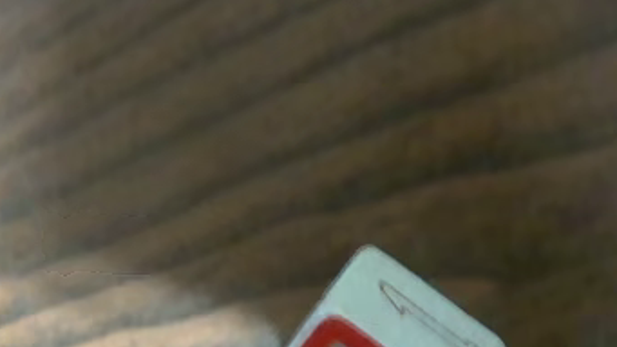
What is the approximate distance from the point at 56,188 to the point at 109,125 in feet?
0.06

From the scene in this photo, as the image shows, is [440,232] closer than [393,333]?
No

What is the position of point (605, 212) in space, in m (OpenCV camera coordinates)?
(0.047, 0.006, 0.096)

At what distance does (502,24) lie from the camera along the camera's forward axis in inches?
3.73

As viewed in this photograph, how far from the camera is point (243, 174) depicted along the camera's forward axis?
0.11 m

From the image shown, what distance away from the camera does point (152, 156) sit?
0.11 m

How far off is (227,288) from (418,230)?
3.9 cm

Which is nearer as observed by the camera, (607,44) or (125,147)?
(607,44)

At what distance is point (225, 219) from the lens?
4.42 inches

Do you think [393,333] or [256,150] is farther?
[256,150]

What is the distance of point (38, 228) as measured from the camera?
12.4cm

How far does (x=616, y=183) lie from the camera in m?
0.09

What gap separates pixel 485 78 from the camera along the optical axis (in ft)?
0.32

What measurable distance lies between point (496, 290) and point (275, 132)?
4.7 centimetres

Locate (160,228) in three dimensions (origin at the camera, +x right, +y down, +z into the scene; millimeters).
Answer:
(-30, 11, 116)

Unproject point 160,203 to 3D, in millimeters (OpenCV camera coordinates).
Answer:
(-30, 6, 115)

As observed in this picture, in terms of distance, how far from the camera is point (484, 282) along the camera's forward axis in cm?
10.2

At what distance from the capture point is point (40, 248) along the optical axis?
124 millimetres

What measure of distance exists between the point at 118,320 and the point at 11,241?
3.1cm
